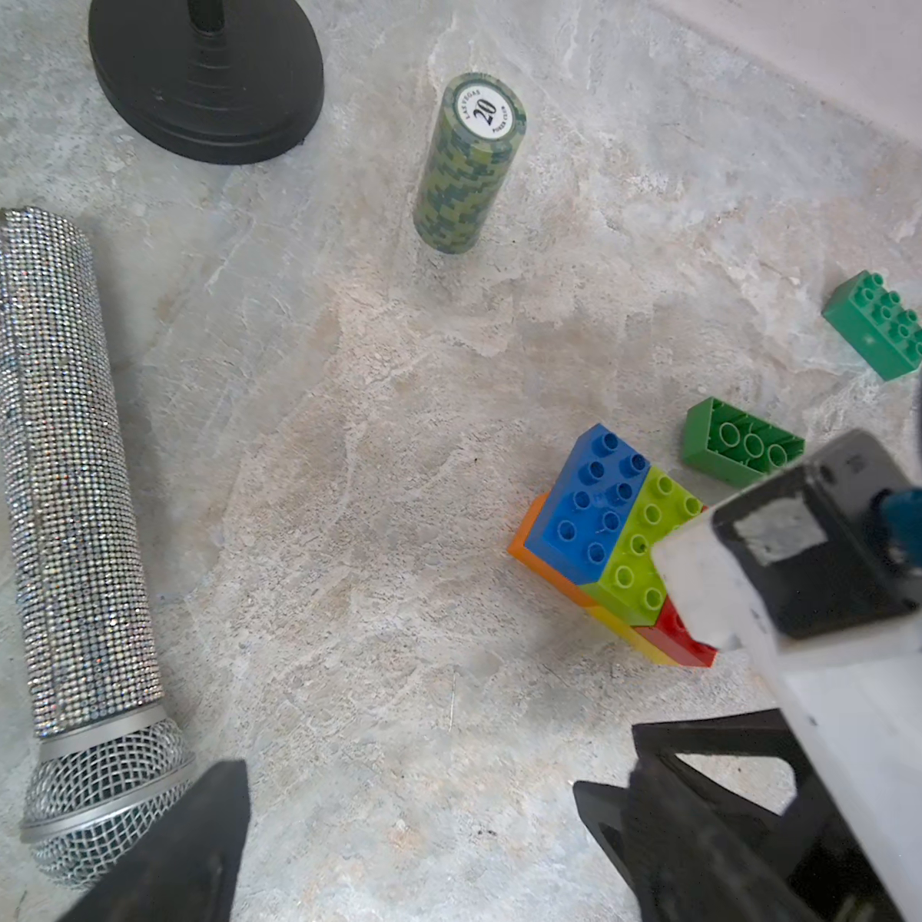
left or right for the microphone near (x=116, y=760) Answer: left
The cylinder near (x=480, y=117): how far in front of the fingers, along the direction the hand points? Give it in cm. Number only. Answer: 20.8
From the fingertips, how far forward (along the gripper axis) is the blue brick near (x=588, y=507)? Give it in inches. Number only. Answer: 5.2
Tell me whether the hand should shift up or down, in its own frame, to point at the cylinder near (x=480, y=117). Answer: up
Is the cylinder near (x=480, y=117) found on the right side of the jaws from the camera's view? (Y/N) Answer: Y
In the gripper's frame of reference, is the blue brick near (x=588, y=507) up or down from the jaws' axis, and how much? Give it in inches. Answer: down 0.9
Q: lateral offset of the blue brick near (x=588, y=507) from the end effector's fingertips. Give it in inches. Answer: right 2.6
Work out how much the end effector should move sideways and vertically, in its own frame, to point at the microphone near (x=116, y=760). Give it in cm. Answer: left 9.9; down 5.5
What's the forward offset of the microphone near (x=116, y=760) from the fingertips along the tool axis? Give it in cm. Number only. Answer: 4.3
